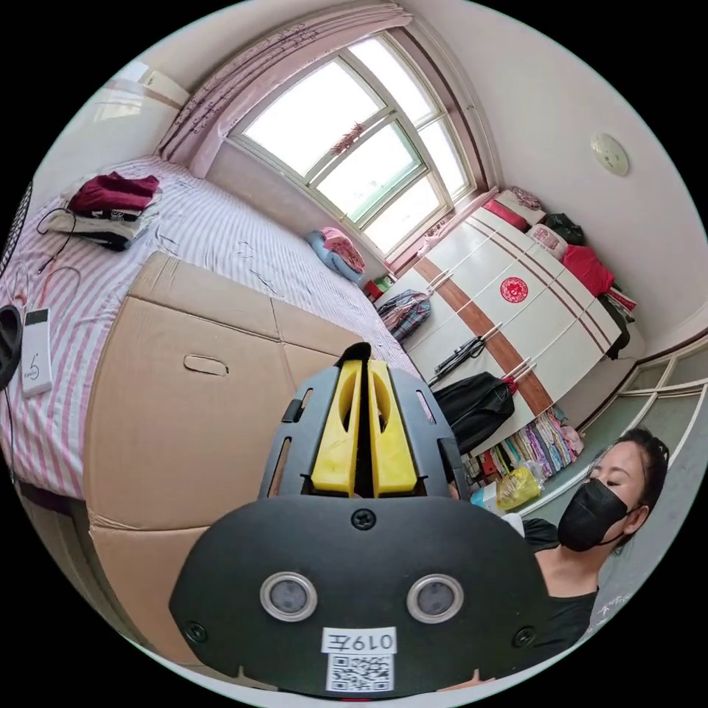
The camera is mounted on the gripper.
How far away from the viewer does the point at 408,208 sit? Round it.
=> Its depth is about 11 ft.
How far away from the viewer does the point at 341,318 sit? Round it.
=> Its depth is about 5 ft.
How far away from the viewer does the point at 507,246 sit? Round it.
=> Its depth is about 8 ft.
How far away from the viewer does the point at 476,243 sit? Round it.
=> Its depth is about 9 ft.
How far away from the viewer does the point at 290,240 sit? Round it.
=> Its depth is about 7 ft.
